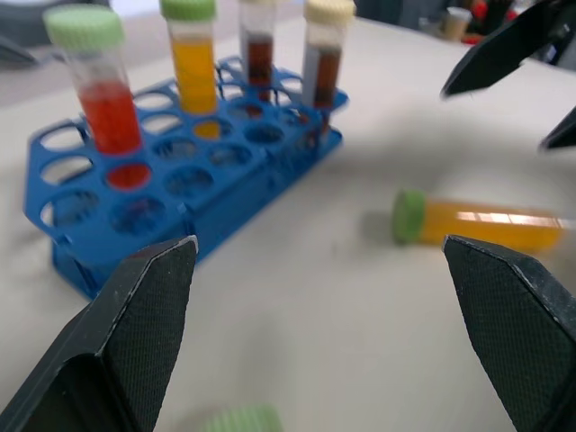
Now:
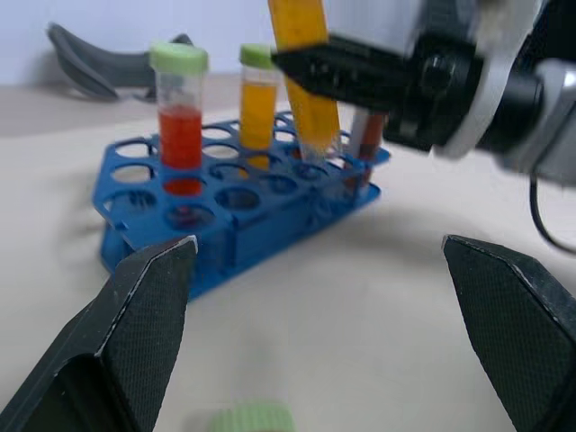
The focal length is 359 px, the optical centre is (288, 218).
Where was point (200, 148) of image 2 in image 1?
[137, 126]
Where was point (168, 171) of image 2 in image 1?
[106, 160]
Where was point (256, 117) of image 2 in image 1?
[195, 74]
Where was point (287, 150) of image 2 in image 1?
[237, 110]
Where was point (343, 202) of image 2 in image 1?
[305, 155]
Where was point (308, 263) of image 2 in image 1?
[276, 231]
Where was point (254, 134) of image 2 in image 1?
[196, 96]
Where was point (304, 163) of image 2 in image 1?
[256, 124]
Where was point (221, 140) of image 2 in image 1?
[160, 109]
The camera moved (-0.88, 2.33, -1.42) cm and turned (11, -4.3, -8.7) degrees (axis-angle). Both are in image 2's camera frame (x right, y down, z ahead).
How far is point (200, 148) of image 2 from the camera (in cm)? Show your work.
Match in image 1: (137, 126)
Lens distortion: small
Without the rotation = (137, 126) rotated by (-11, 4.3, 8.7) degrees = (182, 180)
Parallax in y = 180 - 148 = 32 px
Pixels from centre = 180 - 218 = -38 px
Depth = (focal length * move down - pixels from centre * move ahead) / parallax = (359 * 2.33 - (-38) * (-1.42)) / 32 = (836.47 - 53.96) / 32 = 782.51 / 32 = 24.5 cm
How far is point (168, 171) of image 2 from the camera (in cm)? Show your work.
Match in image 1: (106, 160)
Lens distortion: small
Without the rotation = (106, 160) rotated by (-11, 4.3, 8.7) degrees = (147, 207)
Parallax in y = 207 - 171 = 36 px
Pixels from centre = 207 - 218 = -11 px
Depth = (focal length * move down - pixels from centre * move ahead) / parallax = (359 * 2.33 - (-11) * (-1.42)) / 36 = (836.47 - 15.62) / 36 = 820.85 / 36 = 22.8 cm
